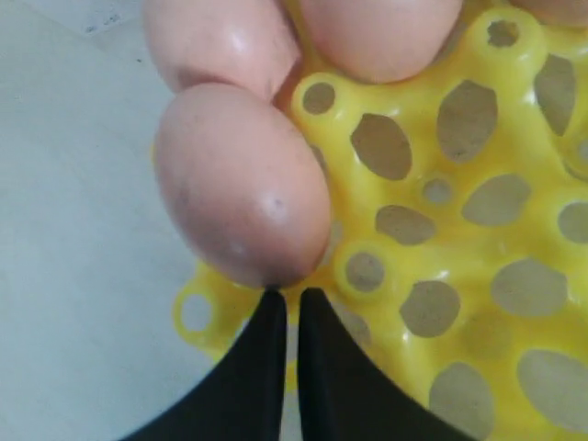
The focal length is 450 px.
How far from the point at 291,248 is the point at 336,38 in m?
0.06

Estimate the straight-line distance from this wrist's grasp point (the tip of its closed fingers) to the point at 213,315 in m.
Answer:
0.03

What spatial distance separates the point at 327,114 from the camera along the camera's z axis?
4.95 inches

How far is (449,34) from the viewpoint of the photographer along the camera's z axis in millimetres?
120

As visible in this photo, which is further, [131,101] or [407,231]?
[131,101]

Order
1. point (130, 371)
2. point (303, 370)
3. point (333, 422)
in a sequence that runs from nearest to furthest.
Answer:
1. point (333, 422)
2. point (303, 370)
3. point (130, 371)

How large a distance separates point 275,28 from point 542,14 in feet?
0.22

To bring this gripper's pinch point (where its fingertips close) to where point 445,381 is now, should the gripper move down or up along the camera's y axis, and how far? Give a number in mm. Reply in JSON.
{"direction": "down", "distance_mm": 23}

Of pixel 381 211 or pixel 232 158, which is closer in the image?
pixel 232 158

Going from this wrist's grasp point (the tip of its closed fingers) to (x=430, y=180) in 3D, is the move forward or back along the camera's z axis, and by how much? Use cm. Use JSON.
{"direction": "forward", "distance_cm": 2.7}

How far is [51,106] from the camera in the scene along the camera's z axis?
220mm

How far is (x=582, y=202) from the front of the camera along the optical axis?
10.2 cm

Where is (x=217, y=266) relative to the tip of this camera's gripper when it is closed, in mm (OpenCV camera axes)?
(-20, -15, 0)

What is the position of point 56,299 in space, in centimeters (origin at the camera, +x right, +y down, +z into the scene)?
(-10.2, 4.2, 19.7)

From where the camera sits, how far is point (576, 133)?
0.444 feet

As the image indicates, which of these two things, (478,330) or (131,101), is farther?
(131,101)

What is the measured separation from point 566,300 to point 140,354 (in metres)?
0.15

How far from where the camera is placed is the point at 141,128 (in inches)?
7.96

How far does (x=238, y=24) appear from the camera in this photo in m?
0.12

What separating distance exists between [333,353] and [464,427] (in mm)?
76

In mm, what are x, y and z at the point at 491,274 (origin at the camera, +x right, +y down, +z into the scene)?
(52, 19, 119)

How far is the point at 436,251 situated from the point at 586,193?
0.116 feet

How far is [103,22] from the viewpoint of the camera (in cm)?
21.6

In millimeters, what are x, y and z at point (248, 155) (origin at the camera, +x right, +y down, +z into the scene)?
(-11, -11, 110)

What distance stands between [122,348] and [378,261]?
0.12 m

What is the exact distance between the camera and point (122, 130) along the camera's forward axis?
0.20 m

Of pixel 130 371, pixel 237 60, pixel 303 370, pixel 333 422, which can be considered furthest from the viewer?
pixel 130 371
